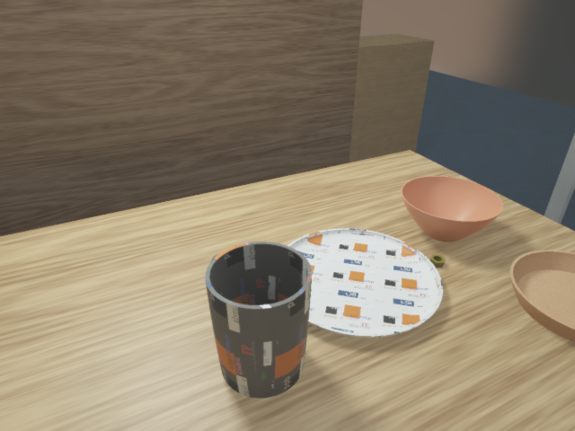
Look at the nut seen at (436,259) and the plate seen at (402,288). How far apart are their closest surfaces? 0.9cm
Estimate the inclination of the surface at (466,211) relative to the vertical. 39 deg
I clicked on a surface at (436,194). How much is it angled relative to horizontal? 56 deg
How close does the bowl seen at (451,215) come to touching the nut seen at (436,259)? 2.9cm
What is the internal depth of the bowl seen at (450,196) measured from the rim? 5.2cm
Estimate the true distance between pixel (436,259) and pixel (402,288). 7.7cm
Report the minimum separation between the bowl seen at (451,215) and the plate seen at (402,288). 3.3cm
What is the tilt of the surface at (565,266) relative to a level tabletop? 62 deg
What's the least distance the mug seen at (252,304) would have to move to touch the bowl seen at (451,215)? 21.9cm
